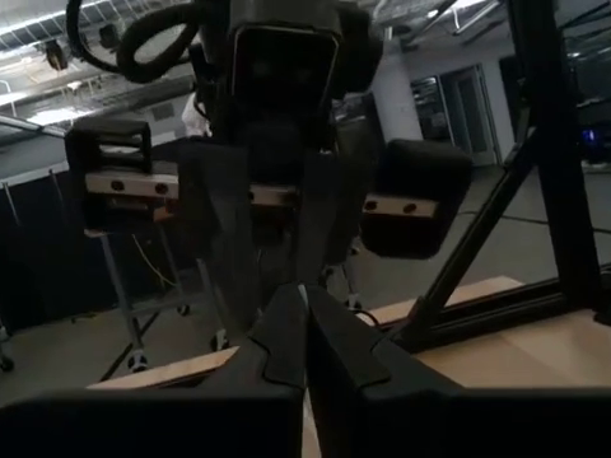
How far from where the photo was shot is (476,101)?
209.80 inches

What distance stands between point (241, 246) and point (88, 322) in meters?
4.547

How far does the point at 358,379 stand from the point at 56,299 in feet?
15.503

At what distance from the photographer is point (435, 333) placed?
52.5 cm

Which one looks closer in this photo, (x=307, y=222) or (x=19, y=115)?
(x=307, y=222)

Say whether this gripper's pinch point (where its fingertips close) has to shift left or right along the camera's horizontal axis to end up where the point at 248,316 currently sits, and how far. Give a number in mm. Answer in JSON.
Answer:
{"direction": "left", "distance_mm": 20}

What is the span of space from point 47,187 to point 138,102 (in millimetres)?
1378

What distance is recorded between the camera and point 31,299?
3949 millimetres

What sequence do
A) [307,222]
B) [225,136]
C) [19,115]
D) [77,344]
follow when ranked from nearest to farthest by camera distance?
1. [307,222]
2. [225,136]
3. [77,344]
4. [19,115]

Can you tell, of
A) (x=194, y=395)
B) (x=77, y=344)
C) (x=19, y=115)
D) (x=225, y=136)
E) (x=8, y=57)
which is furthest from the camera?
(x=19, y=115)

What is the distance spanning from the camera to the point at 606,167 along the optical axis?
4718 millimetres

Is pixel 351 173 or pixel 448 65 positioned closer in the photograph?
pixel 351 173

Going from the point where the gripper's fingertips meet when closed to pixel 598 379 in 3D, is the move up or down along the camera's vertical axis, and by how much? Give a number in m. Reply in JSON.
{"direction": "down", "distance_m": 0.120}

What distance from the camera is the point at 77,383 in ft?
8.389

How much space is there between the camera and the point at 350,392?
2.58 inches

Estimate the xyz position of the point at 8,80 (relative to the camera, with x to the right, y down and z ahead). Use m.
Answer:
(-3.043, -1.522, 3.941)

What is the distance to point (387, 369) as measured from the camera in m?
0.064

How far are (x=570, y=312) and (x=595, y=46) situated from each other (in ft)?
17.533

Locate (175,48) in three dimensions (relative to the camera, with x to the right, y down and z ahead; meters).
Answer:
(-0.068, -0.094, 0.210)

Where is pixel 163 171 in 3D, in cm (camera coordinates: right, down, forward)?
(-6.8, -2.8, 19.2)

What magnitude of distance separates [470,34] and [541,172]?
5.550m

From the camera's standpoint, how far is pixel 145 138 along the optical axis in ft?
0.621

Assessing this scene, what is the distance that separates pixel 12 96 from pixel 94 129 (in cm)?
495.3

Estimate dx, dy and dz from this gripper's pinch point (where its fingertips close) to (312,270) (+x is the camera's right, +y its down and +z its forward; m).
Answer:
(0.002, -0.005, 0.039)

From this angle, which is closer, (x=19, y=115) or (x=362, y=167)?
(x=362, y=167)

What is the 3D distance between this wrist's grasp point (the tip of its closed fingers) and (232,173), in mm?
81

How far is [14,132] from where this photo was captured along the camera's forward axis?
4298mm
